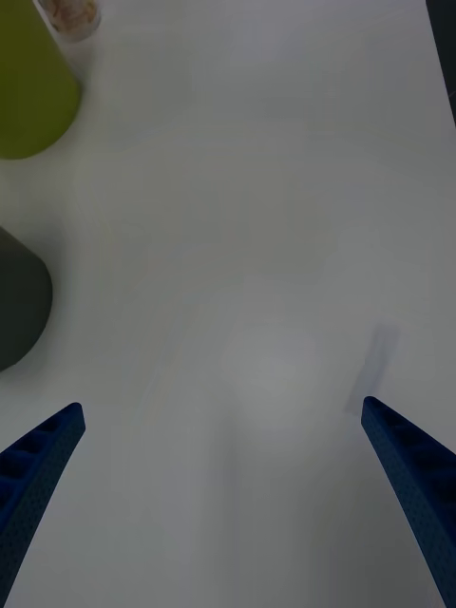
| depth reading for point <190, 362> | 36.3 cm |
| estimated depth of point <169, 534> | 31.7 cm |
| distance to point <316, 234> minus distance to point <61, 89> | -8.6 cm |
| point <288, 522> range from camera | 29.9 cm |
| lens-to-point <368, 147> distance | 39.8 cm |
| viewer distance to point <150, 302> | 39.2 cm |
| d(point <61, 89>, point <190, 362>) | 38.3 cm |
